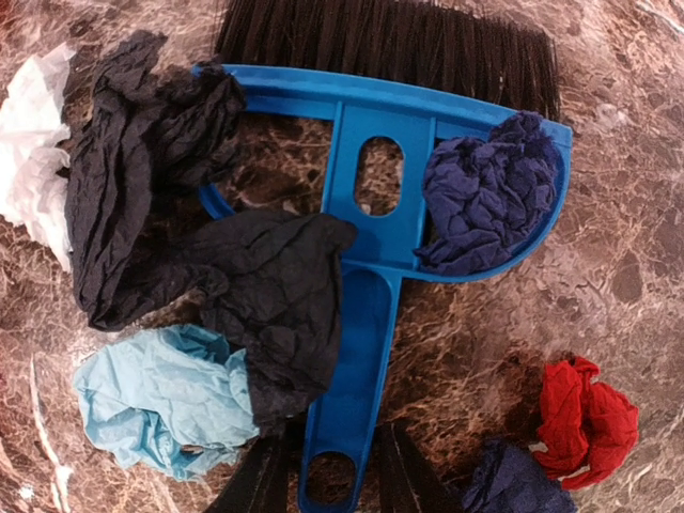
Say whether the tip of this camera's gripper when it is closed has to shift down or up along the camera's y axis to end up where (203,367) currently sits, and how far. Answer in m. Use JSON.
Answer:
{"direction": "up", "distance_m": 0.028}

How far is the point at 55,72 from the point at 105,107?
4.5cm

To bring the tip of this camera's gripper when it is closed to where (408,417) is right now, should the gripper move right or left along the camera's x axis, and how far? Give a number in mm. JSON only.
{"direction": "right", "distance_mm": 21}

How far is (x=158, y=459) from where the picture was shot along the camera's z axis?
8.0 centimetres

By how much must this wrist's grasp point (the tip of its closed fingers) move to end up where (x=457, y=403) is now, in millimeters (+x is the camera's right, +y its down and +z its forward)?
(36, -10, 1)

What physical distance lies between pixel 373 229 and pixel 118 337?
0.080m

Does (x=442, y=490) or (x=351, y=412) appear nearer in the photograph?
(x=442, y=490)

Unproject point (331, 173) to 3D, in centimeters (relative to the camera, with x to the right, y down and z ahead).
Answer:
(0.0, -2.0, 8.8)

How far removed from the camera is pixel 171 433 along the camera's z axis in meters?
0.077

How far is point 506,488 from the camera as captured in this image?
81 mm

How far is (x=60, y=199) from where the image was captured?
0.084 meters

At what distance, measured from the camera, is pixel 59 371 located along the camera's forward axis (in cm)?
9.6

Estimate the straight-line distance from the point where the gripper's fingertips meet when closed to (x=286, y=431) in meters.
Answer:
0.014

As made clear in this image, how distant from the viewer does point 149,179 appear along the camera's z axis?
67mm

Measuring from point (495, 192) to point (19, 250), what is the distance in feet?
0.478

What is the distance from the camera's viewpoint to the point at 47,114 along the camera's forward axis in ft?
0.269

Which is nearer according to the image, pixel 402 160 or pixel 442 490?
pixel 442 490

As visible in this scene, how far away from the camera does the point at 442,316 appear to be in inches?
3.72

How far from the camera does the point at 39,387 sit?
0.316 ft

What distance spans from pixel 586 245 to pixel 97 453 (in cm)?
17.4

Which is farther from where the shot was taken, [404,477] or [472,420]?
[472,420]

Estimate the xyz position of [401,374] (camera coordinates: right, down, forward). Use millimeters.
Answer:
(19, 32, 95)

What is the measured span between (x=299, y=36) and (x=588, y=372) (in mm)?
128

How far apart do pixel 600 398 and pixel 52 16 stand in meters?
0.221

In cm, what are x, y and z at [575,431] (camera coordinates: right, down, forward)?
(6.1, 4.3, 7.0)
